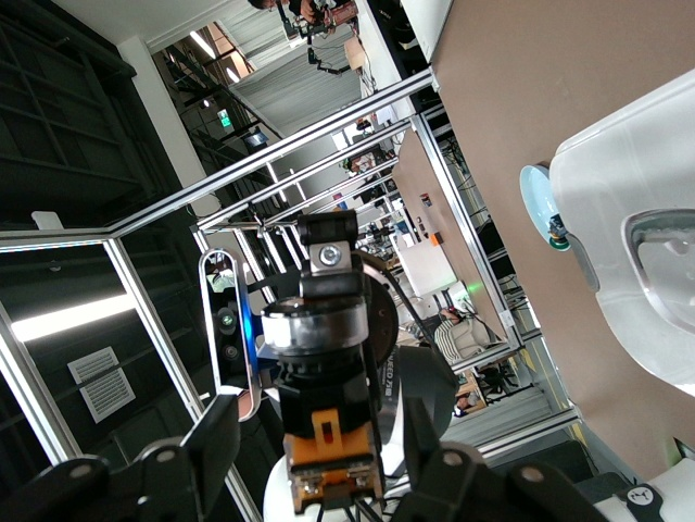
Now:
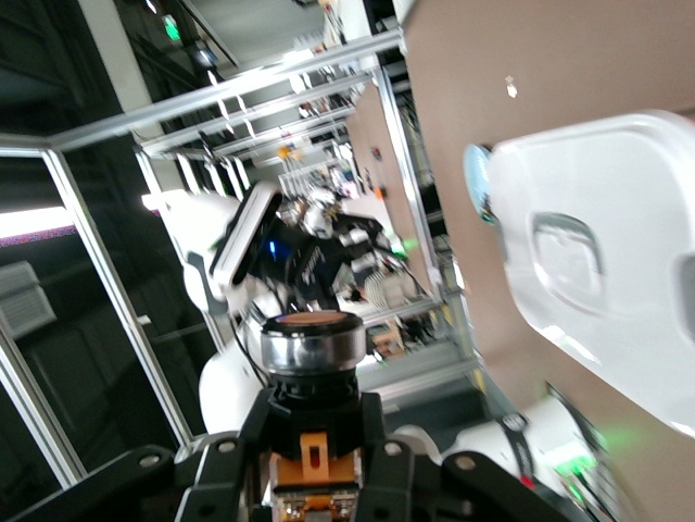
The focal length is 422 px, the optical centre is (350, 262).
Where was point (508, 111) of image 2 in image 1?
[564, 118]
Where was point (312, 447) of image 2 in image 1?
moved
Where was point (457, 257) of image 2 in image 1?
[529, 294]
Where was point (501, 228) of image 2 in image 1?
[581, 250]
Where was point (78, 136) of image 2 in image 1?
[134, 220]
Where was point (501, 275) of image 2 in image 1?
[589, 308]
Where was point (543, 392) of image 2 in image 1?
[673, 452]
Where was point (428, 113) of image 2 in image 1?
[473, 145]
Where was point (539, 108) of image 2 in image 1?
[601, 104]
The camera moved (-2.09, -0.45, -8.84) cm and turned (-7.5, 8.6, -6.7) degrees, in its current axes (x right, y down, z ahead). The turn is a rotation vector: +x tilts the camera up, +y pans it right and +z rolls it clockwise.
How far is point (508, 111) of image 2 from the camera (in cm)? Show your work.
Match in image 1: (564, 118)
Lens distortion: small
Without the rotation = (564, 118) rotated by (7.5, -8.6, 6.7) degrees = (516, 88)
Parallax in y = 88 - 111 = -23 px
Pixels from centre = 88 - 262 = -174 px
Depth = (focal length * move down - pixels from centre * move ahead) / parallax = (422 * (-0.45) - (-174) * (-8.84)) / (-23) = (-189.9 - 1538.16) / (-23) = -1728.06 / (-23) = 75.1 cm
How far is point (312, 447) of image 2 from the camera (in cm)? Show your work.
Match in image 1: it moved, so can't triangulate
Depth: about 12.9 cm
